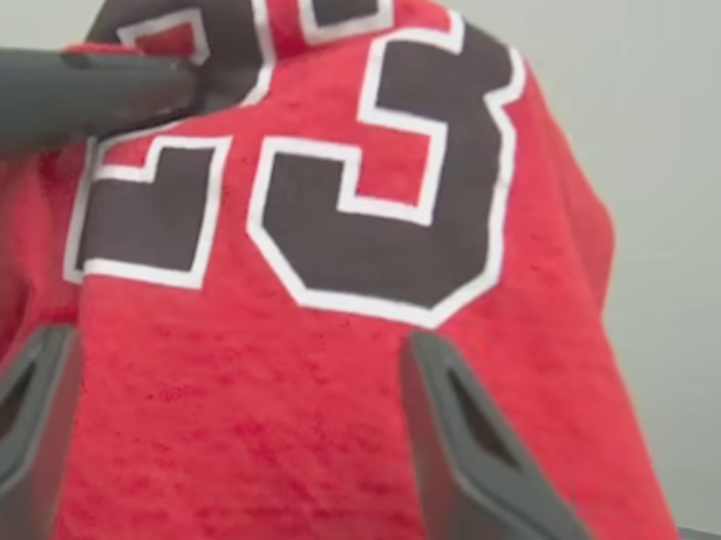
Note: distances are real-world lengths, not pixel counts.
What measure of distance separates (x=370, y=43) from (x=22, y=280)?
0.07 m

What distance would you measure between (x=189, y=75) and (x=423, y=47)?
0.04 m

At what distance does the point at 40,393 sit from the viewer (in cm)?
8.7

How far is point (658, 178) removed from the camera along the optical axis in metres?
0.61

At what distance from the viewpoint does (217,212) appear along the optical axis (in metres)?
0.13

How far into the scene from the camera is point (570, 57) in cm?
59.3

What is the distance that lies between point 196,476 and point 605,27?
535mm

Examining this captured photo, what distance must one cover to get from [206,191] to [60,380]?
0.149ft

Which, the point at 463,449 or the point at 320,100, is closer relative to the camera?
the point at 463,449

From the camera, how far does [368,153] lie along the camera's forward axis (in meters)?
0.13

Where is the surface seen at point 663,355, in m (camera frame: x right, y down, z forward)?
(0.236, 0.068, 0.673)

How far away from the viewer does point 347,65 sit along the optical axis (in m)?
0.14

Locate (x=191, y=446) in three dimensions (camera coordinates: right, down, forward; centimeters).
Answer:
(-2.5, 2.6, 11.6)

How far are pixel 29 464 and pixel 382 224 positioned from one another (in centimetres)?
6.5

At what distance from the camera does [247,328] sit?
12.0cm

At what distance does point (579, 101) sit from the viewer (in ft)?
1.98

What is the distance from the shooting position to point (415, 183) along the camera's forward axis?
0.418ft

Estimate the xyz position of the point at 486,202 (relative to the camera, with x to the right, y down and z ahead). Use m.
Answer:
(0.019, -0.010, 0.128)

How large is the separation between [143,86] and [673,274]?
1.890 feet
